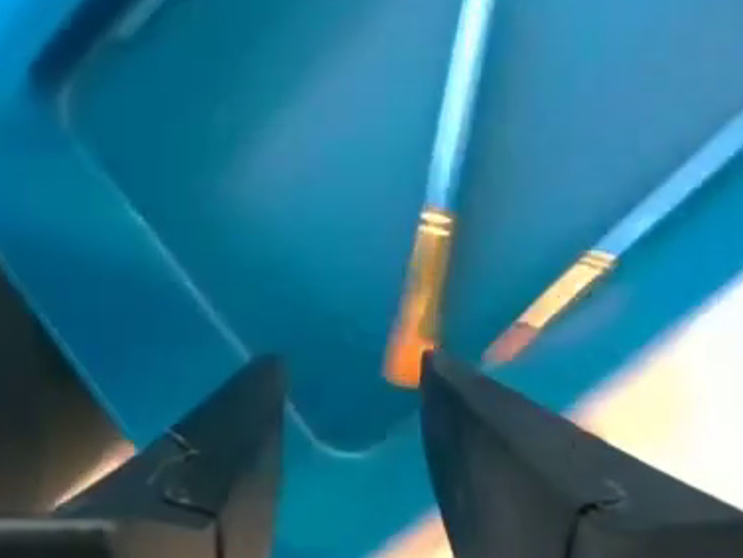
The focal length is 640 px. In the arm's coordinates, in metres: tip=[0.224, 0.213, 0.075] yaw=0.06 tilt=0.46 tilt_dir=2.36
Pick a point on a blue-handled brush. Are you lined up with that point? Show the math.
Blue-handled brush: pixel (416, 330)
Where the gripper would land: (421, 324)
Offset right in the picture ~ -0.001 m
Offset up in the picture ~ -0.002 m
Picture right, in the arm's axes = (cos(yaw), sin(yaw)) = (cos(0.06), sin(0.06)) = (0.998, 0.060)
Picture up, in the arm's axes = (-sin(yaw), cos(yaw)) = (-0.060, 0.998)
Move = offset right * picture right + offset up * picture up = -0.001 * (0.998, 0.060) + (-0.002) * (-0.060, 0.998) = (-0.001, -0.002) m
New position = tip + move = (0.224, 0.213) + (-0.001, -0.002) = (0.223, 0.211) m
Length of the move = sqrt((-0.001)**2 + (-0.002)**2) = 0.002 m
Lined up (within 0.02 m)? 0.002 < 0.02, so yes
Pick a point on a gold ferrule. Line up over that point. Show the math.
Gold ferrule: pixel (596, 261)
Where the gripper would land: (421, 324)
Offset right in the picture ~ 0.048 m
Offset up in the picture ~ 0.019 m
Picture right, in the arm's axes = (cos(yaw), sin(yaw)) = (cos(0.06), sin(0.06)) = (0.998, 0.060)
Picture up, in the arm's axes = (-sin(yaw), cos(yaw)) = (-0.060, 0.998)
Move = offset right * picture right + offset up * picture up = 0.048 * (0.998, 0.060) + 0.019 * (-0.060, 0.998) = (0.047, 0.022) m
New position = tip + move = (0.224, 0.213) + (0.047, 0.022) = (0.271, 0.235) m
Length of the move = sqrt(0.047**2 + 0.022**2) = 0.052 m
Lined up before moving (within 0.02 m)? 0.052 >= 0.02, so no
